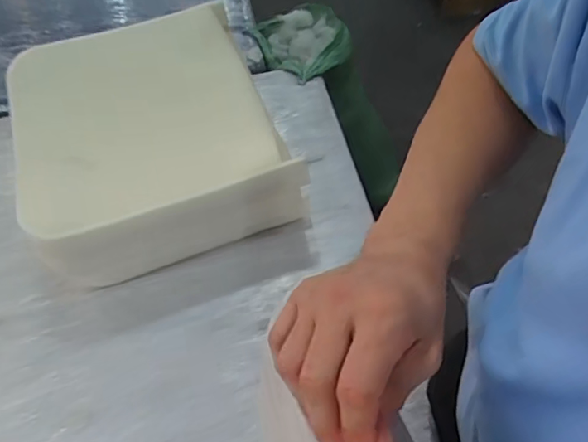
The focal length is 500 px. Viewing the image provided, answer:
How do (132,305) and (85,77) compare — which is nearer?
(132,305)

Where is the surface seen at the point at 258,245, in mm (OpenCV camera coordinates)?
(-61, 42, 885)

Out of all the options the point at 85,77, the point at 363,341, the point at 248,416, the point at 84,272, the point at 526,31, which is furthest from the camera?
the point at 85,77

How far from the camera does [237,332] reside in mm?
804

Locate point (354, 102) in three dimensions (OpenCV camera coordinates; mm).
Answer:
(168, -330, 1379)

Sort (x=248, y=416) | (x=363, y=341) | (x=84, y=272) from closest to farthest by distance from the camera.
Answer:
(x=363, y=341) → (x=248, y=416) → (x=84, y=272)

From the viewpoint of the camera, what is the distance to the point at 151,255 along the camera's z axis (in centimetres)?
82.9

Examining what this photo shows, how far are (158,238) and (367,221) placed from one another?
362 mm

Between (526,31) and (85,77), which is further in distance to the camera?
(85,77)

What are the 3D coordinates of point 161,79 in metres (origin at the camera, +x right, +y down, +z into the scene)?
(-0.288, -0.308, 1.092)

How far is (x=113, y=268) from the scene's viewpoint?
0.824m

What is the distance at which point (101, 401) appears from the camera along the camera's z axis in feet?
2.463

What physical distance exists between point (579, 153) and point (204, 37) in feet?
3.074

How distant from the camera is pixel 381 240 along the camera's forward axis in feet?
1.157

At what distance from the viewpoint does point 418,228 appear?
0.358m

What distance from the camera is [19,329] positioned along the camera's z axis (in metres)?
0.833

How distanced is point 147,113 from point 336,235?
0.570 m

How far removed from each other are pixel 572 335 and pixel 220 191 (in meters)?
0.588

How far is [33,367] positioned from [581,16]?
2.735ft

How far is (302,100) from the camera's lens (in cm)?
110.6

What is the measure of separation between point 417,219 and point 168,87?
875 millimetres

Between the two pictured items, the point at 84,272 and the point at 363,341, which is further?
the point at 84,272

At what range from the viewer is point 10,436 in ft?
2.404
